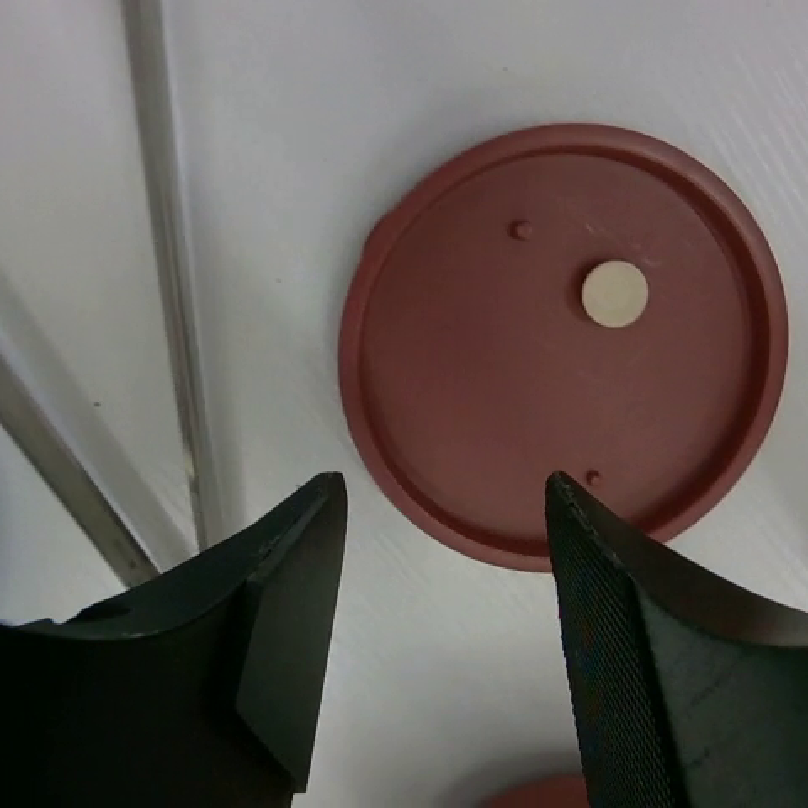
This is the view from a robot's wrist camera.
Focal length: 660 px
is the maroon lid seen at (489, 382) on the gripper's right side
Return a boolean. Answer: True
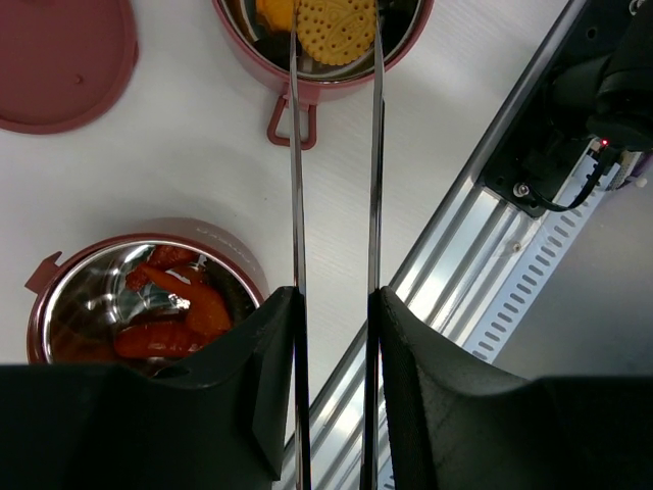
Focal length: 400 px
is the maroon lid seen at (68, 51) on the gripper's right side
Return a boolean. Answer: False
